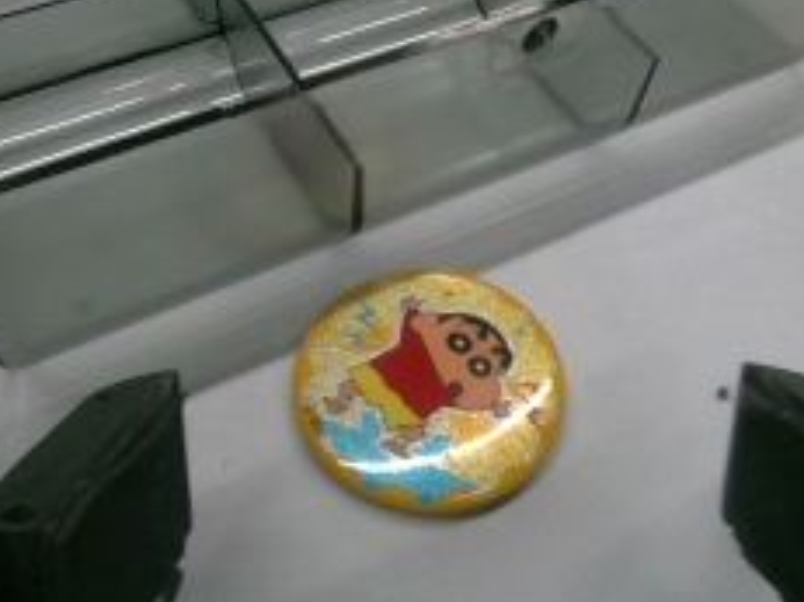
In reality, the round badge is 44 mm wide.
